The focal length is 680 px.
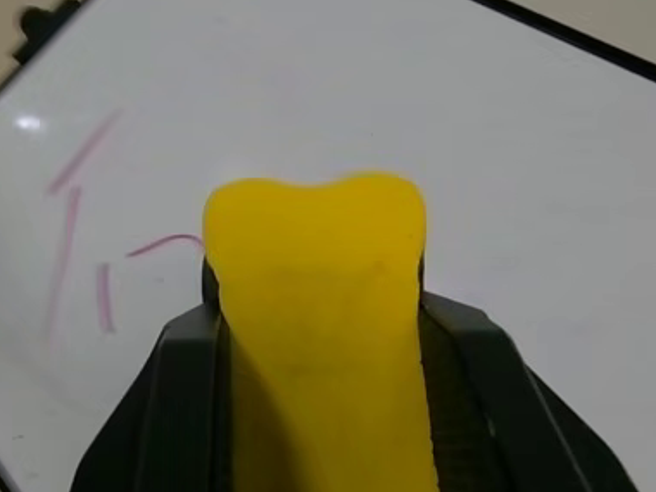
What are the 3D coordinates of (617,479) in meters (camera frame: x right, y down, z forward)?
(0.027, 0.022, 0.068)

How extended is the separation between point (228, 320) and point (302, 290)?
0.036ft

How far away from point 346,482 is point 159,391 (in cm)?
2.7

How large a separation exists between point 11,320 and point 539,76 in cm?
17.6

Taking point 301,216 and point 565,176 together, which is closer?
point 301,216

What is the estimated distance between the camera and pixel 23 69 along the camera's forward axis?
0.248 metres

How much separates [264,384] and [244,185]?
3.1 cm

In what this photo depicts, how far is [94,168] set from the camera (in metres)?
0.223

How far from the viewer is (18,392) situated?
0.199m

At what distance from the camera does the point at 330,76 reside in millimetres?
216

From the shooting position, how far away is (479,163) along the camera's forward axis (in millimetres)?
195

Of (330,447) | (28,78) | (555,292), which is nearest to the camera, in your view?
(330,447)

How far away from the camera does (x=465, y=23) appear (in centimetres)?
21.2

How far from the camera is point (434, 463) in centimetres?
8.7

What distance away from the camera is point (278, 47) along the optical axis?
0.224 meters

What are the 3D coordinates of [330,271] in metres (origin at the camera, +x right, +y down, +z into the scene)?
(0.000, 0.004, 0.096)

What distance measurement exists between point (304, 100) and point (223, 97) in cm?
2.8

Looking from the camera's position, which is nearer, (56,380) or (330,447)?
(330,447)

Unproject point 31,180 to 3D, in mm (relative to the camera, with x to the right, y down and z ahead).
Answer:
(-103, -23, 227)

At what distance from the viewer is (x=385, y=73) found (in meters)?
0.212

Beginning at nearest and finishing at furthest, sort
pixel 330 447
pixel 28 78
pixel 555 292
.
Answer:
pixel 330 447
pixel 555 292
pixel 28 78

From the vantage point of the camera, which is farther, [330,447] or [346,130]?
[346,130]
